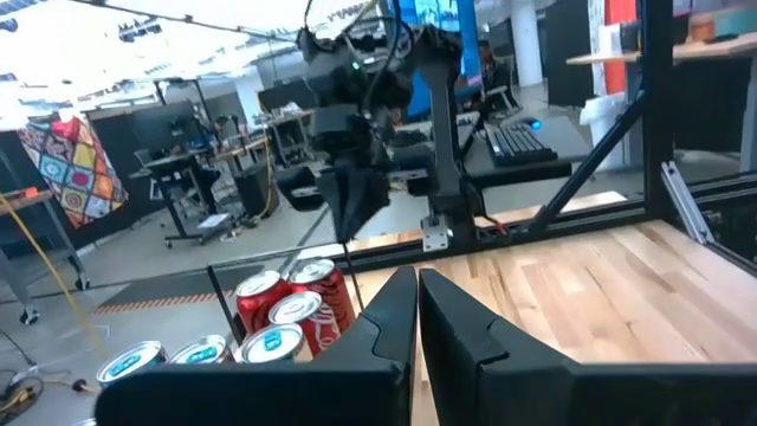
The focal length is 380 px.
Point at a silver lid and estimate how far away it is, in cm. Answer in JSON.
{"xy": [264, 279], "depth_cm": 46.1}
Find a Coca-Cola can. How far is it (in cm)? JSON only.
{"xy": [301, 309], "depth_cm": 37.3}
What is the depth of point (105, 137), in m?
4.906
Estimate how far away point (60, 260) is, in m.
3.794
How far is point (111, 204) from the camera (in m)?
5.023
